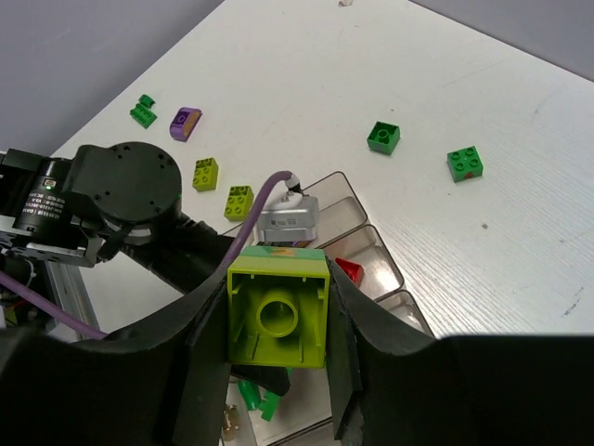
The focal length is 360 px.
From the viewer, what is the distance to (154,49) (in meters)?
0.789

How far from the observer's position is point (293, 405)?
0.399m

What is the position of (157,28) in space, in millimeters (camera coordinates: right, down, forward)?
(-298, -425, 765)

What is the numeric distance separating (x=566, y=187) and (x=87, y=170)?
1.485 feet

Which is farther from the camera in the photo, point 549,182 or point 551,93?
point 551,93

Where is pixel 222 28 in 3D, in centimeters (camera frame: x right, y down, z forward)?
(-15.3, -40.8, 73.5)

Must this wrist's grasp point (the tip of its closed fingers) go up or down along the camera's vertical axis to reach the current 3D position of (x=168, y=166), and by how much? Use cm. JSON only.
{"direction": "up", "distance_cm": 5.7}

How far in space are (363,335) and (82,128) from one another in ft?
2.885

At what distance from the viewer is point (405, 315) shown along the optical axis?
395mm

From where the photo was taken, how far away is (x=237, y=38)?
70.3 centimetres

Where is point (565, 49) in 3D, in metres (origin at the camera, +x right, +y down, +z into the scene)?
(0.315, -0.210, 0.423)

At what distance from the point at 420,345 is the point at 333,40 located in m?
0.636

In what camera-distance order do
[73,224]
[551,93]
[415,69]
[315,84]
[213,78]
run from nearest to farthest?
1. [73,224]
2. [551,93]
3. [415,69]
4. [315,84]
5. [213,78]

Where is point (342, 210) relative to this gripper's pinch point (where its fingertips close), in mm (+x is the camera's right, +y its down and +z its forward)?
(65, -40, 324)

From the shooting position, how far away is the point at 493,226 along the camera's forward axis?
40.0 centimetres

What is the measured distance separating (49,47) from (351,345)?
858mm

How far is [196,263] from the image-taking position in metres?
0.288

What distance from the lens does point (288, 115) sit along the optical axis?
57.4 cm

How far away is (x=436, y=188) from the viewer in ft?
1.446

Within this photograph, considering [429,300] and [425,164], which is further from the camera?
[425,164]

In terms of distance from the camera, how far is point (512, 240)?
38.7cm

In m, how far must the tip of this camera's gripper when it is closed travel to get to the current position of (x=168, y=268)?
0.172

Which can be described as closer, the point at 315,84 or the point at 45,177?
the point at 45,177

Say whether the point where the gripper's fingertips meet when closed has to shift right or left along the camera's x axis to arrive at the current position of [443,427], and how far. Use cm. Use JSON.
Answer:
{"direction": "right", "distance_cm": 2.1}

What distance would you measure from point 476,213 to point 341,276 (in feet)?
1.132

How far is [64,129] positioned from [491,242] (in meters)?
0.857

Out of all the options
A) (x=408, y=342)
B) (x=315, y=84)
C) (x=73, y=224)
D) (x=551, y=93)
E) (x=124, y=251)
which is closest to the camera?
(x=408, y=342)
